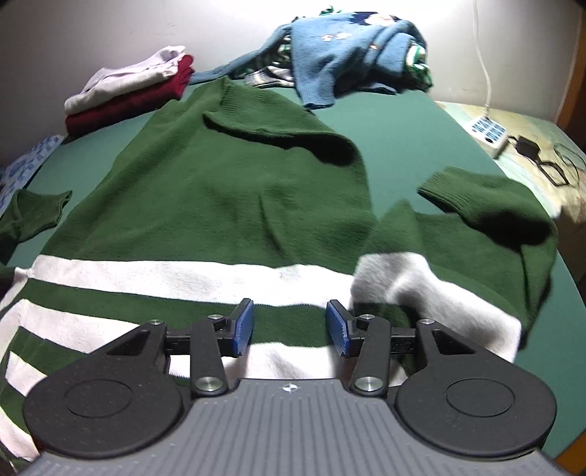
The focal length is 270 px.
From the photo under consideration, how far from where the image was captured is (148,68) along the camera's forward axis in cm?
41.9

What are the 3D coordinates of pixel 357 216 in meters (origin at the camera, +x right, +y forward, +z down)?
(0.052, 0.210, -0.018)

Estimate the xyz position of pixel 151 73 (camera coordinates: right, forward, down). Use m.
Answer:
(-0.256, 0.382, -0.303)

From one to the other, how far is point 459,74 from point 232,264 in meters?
0.852

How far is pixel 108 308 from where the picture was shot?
16.9 cm

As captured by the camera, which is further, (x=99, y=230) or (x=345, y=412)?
(x=99, y=230)

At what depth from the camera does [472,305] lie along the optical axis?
0.338 feet

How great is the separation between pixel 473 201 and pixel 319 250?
0.144m

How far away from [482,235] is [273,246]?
177mm

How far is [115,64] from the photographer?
0.485 metres

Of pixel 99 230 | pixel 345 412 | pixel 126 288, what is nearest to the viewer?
pixel 345 412

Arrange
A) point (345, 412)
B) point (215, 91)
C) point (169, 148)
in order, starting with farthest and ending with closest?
point (215, 91) → point (169, 148) → point (345, 412)

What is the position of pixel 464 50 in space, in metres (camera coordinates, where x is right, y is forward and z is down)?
(0.505, 0.531, -0.550)

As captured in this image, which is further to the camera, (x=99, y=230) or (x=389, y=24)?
(x=389, y=24)

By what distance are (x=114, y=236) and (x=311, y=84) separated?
35.0 cm

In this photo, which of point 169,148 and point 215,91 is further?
point 215,91

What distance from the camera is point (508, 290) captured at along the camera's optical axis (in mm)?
159

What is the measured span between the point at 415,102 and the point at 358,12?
0.860ft

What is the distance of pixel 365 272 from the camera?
0.138 m

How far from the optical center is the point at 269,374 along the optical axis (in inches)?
5.50

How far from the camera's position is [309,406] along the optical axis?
0.166ft

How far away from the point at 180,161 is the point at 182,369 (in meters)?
0.235

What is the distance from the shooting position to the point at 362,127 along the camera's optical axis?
315 mm
